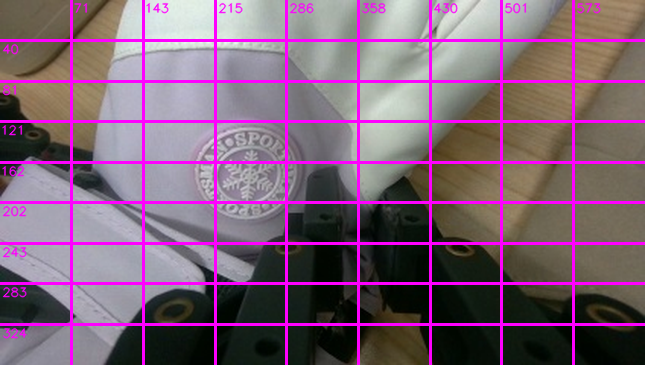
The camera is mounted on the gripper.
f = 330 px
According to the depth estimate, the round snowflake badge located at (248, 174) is 3.3 inches from the camera.
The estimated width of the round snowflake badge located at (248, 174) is 1.0 inches.
